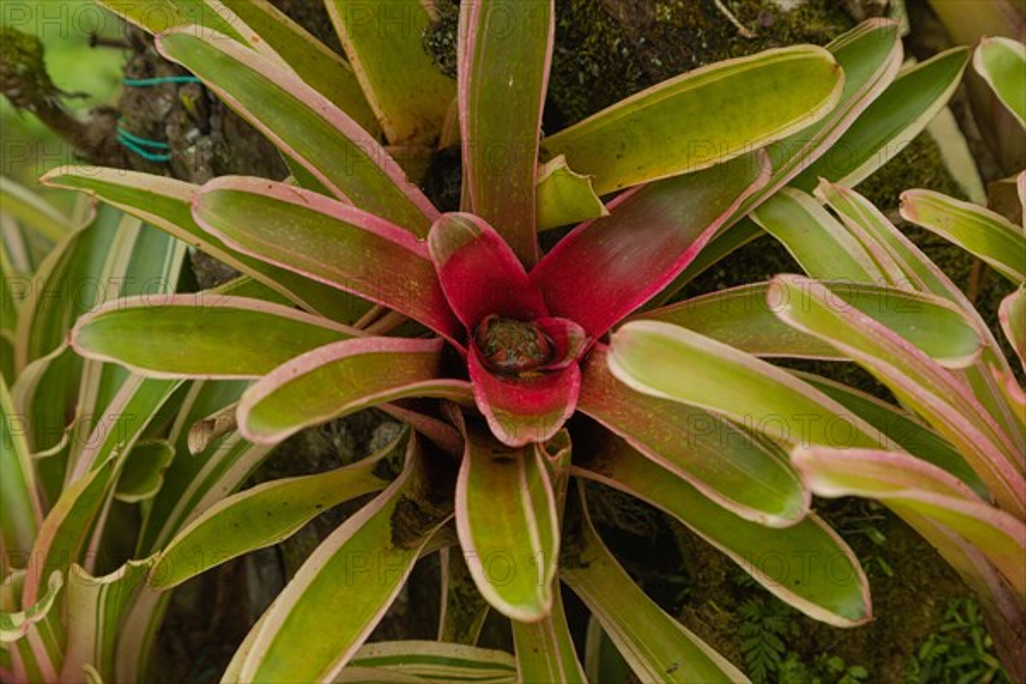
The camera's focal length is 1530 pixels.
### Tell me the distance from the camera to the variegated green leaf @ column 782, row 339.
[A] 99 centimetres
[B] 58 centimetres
A

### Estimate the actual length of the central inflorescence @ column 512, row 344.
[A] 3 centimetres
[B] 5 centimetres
B

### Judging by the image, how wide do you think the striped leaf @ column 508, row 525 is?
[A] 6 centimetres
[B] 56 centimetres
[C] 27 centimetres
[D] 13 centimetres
A

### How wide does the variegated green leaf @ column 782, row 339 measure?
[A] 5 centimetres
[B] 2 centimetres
A

